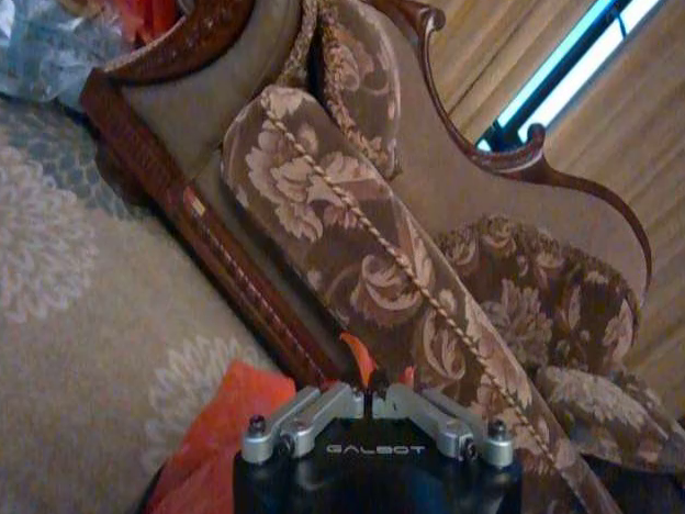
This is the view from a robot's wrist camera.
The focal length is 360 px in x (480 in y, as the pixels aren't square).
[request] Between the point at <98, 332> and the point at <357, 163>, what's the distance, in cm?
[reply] 54.5cm
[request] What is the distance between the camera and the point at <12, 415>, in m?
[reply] 0.497m
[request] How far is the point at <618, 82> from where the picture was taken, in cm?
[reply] 192.7cm
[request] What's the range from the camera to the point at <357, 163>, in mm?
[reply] 755mm
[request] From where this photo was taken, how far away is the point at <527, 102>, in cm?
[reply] 212.2cm
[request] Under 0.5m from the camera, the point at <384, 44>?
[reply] no
